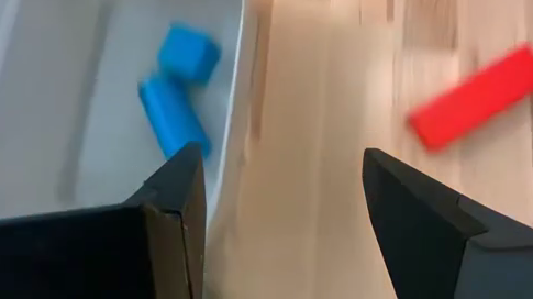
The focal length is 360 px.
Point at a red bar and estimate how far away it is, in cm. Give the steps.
Position in the image: (480, 96)
Endpoints: (467, 76), (492, 117)
Span in pixels = sqrt((492 - 467)**2 + (117 - 76)**2) = 48 px
Physical span ~ 3.0 cm
Distance = focal length * physical span / span in pixels = 360 * 3.0 / 48 = 22.5 cm
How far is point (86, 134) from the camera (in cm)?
26.8
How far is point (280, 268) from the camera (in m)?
0.232
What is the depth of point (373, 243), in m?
0.226
